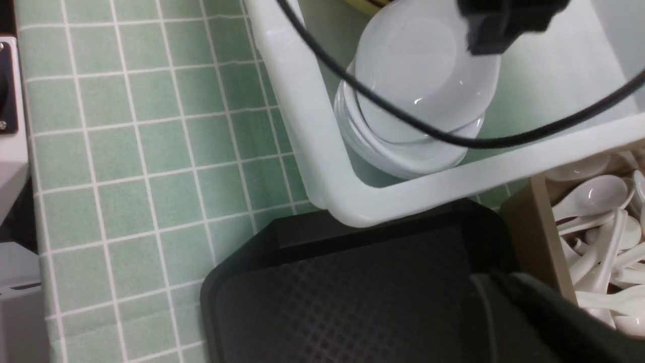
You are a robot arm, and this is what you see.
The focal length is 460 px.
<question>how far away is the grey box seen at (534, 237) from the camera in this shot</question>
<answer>Roughly 40.0cm.</answer>
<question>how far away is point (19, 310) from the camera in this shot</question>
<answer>Roughly 67.3cm.</answer>
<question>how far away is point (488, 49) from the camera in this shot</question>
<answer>Roughly 25.8cm.</answer>
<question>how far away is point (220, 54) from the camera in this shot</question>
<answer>Roughly 43.7cm.</answer>
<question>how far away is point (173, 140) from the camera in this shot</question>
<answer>Roughly 40.2cm.</answer>
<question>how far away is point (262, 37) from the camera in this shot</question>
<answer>Roughly 29.6cm.</answer>
